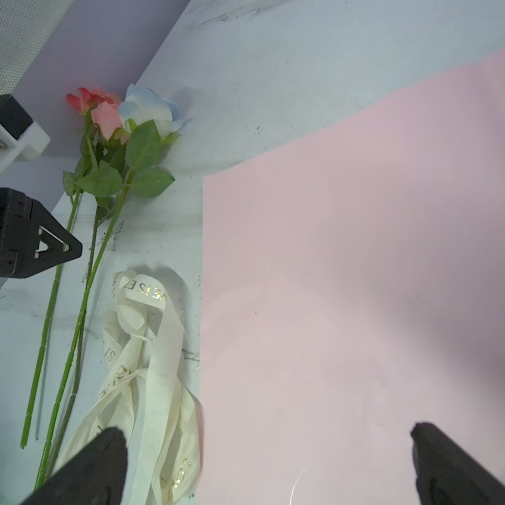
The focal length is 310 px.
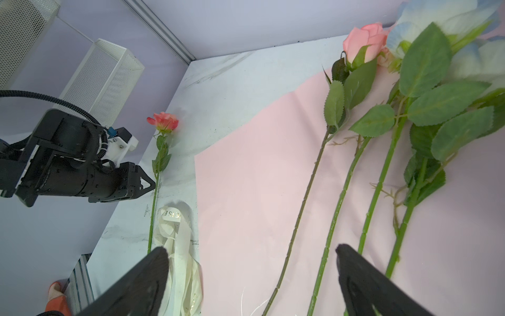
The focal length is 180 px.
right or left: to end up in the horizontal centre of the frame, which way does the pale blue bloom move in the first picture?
right
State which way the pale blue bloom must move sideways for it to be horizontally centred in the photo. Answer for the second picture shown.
left
